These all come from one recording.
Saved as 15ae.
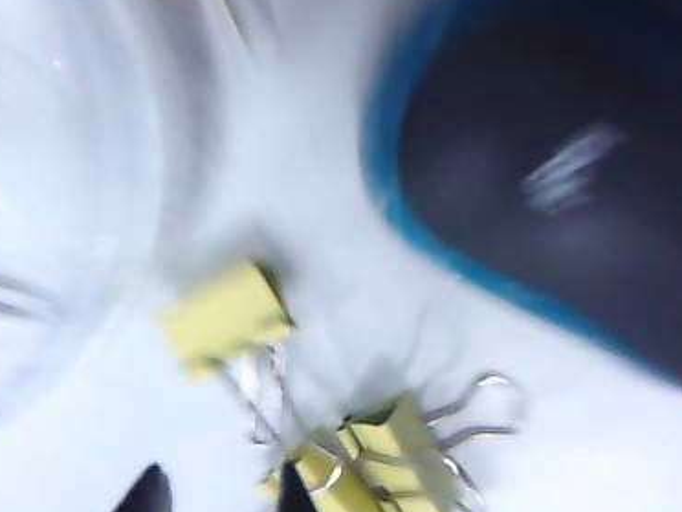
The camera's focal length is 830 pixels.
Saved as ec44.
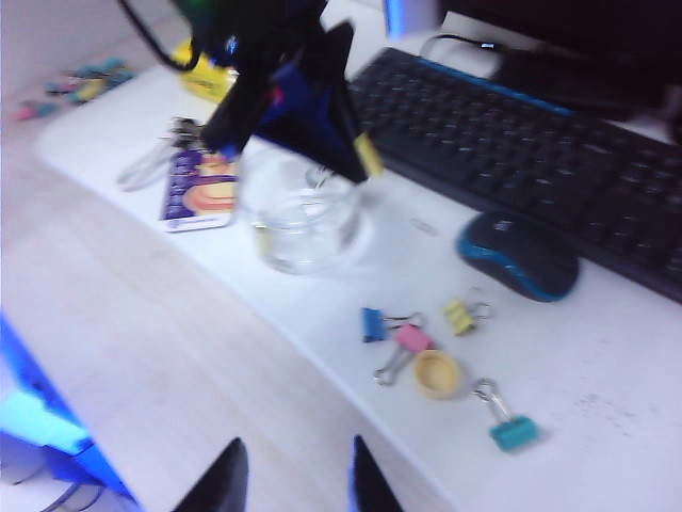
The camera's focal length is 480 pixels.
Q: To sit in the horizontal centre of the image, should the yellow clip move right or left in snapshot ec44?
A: left
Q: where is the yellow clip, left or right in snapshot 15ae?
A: left
